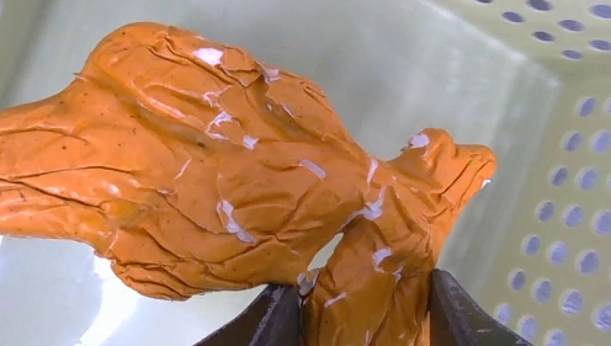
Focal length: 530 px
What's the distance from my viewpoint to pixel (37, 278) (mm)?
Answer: 188 mm
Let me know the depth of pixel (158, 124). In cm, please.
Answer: 12.7 cm
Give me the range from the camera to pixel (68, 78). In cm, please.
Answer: 18.8 cm
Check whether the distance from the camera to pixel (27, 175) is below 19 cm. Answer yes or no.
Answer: yes
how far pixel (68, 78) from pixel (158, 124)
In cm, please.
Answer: 7.8 cm
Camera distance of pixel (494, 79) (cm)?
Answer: 21.5 cm
